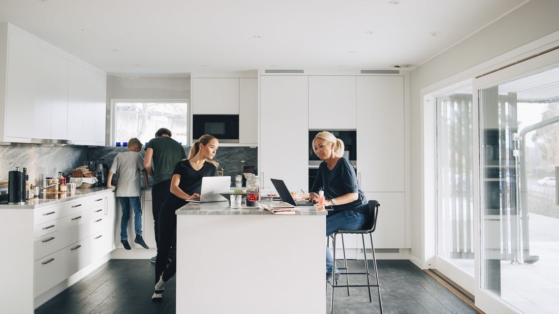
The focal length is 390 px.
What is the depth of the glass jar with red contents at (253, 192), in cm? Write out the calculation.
Edge pixels: (252, 174), (252, 207)
True size ~ 24.5 cm
Size in the image = 207 - 174 = 33 px
Distance = focal length * true size / size in the image = 390 * 24.5 / 33 = 289.5 cm
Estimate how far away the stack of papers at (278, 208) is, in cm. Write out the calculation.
Edge pixels: (261, 207), (296, 207)
True size ~ 24.2 cm
Size in the image = 296 - 261 = 35 px
Distance = focal length * true size / size in the image = 390 * 24.2 / 35 = 269.7 cm
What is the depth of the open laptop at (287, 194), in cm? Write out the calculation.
Edge pixels: (271, 178), (308, 205)
True size ~ 36.0 cm
Size in the image = sqrt((308 - 271)**2 + (205 - 178)**2) = 46 px
Distance = focal length * true size / size in the image = 390 * 36.0 / 46 = 305.2 cm
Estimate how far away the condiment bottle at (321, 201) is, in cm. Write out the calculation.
Edge pixels: (321, 190), (321, 210)
True size ~ 14.3 cm
Size in the image = 210 - 190 = 20 px
Distance = focal length * true size / size in the image = 390 * 14.3 / 20 = 278.9 cm
